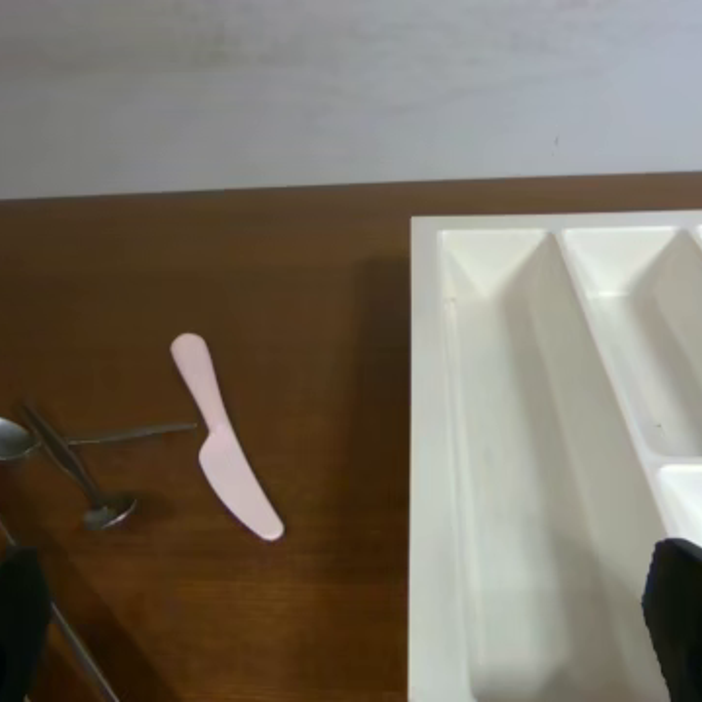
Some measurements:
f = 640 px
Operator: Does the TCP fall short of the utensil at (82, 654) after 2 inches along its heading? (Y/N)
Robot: Y
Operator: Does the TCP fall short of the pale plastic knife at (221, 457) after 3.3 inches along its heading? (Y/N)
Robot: Y
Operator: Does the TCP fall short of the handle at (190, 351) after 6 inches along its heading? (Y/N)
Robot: Y
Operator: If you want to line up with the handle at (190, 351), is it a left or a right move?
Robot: left
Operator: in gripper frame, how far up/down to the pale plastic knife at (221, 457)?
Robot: 12.1 centimetres down
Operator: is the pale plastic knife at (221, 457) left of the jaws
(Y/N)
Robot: Y
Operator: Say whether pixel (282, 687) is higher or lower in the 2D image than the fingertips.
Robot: lower
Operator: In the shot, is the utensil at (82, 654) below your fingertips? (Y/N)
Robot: Y
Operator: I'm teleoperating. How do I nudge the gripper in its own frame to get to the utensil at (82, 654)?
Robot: 10.5 centimetres to the left, then 14.1 centimetres down, then 9.7 centimetres forward
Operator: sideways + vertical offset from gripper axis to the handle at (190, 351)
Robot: 10.3 centimetres to the left, then 10.5 centimetres down
